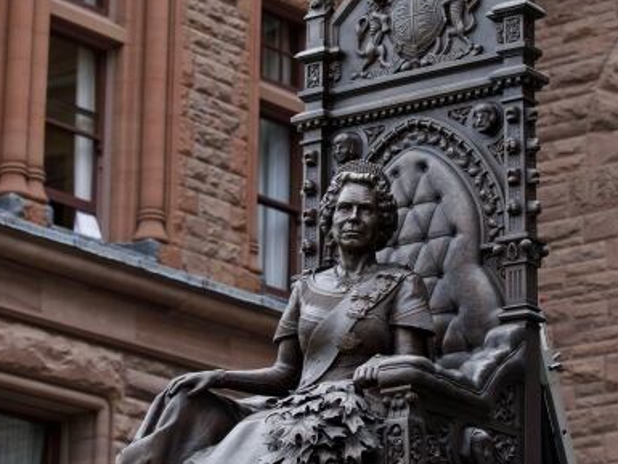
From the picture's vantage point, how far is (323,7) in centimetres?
1684

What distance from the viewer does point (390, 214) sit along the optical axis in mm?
15478

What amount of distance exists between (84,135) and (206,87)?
4.45ft

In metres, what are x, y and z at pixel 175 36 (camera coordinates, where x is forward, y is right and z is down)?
(29.07, -1.04, -1.52)

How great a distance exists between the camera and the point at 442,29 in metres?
16.3

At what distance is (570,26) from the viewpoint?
32234mm

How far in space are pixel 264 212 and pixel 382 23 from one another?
14129 mm

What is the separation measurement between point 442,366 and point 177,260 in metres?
13.4

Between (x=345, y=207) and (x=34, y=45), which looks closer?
(x=345, y=207)

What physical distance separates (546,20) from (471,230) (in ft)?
55.0

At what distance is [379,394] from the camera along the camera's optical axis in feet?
46.5

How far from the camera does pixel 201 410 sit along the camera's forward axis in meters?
15.0

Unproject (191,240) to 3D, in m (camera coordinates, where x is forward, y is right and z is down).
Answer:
(28.75, -0.90, 0.06)

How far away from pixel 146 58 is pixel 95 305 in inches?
101

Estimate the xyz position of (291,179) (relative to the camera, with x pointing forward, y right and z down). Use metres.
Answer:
(31.28, -0.15, -0.44)

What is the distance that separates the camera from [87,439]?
27.0 meters

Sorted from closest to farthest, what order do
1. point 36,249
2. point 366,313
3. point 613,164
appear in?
point 366,313 < point 36,249 < point 613,164

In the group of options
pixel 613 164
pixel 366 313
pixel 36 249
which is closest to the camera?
pixel 366 313

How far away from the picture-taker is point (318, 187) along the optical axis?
16564 mm

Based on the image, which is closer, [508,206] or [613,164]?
[508,206]

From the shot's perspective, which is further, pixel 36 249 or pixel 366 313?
pixel 36 249

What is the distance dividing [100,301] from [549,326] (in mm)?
5463

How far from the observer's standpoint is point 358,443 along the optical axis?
45.7 feet
